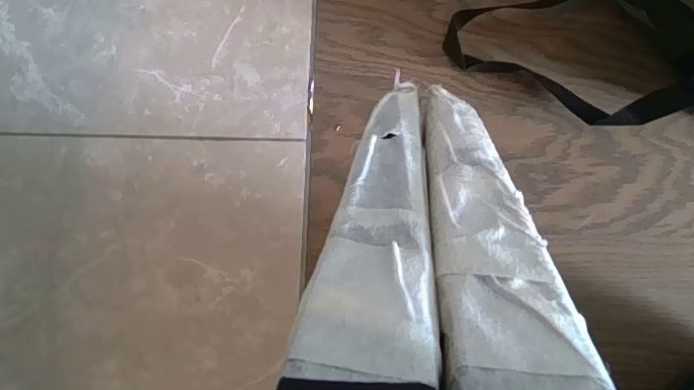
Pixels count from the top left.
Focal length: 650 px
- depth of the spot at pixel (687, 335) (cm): 62.8
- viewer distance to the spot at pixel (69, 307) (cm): 65.1
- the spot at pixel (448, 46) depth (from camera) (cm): 66.0
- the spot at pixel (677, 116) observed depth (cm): 64.6
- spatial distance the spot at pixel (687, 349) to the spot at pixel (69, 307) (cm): 60.5
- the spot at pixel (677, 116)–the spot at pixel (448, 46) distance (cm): 24.4
